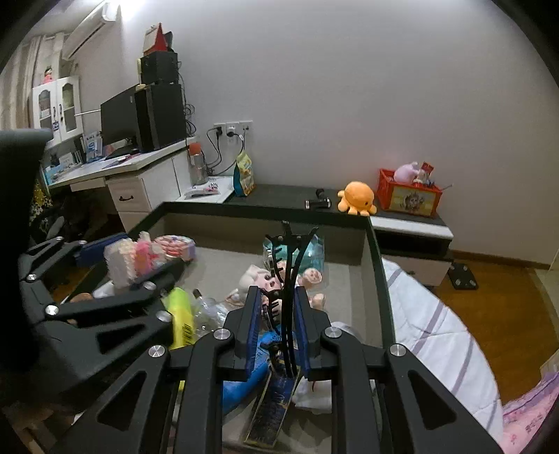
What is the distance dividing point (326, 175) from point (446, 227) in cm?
73.4

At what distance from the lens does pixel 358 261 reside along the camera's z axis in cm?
24.0

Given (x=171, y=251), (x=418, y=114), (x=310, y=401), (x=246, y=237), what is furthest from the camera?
(x=418, y=114)

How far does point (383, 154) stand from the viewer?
1.017m

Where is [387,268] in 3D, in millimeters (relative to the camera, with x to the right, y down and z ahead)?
(137, 35, 234)

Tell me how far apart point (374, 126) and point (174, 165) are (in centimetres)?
109.1

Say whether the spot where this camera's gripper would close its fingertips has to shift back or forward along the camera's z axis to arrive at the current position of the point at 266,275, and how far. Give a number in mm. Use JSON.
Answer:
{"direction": "forward", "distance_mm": 55}

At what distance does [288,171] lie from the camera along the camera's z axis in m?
1.204

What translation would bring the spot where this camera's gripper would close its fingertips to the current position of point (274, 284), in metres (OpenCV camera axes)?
(-0.002, 0.001, 0.047)

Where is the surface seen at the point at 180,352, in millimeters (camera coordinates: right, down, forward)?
(-36, 43, 68)

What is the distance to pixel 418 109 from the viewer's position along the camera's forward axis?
80.7 centimetres

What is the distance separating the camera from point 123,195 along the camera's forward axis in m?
0.876

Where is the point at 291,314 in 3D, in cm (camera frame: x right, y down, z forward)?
(0.9, 4.0, 11.1)

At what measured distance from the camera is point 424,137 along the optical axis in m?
0.887

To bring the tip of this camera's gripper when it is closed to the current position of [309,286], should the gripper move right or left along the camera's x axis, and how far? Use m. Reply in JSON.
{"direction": "right", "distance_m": 0.026}

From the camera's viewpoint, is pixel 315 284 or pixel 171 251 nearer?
pixel 315 284

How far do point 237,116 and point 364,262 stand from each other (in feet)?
3.798

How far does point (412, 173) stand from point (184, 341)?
3.715ft

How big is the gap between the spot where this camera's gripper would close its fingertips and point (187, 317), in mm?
92

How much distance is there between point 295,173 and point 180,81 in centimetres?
93.5

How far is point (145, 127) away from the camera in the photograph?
0.857 meters

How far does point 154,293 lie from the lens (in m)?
0.108

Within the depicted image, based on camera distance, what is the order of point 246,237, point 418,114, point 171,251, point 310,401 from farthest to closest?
point 418,114
point 246,237
point 171,251
point 310,401

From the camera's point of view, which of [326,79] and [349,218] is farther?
[326,79]

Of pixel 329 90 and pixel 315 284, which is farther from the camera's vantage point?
pixel 329 90

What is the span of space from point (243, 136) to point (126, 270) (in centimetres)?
118.2

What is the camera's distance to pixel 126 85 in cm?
99.7
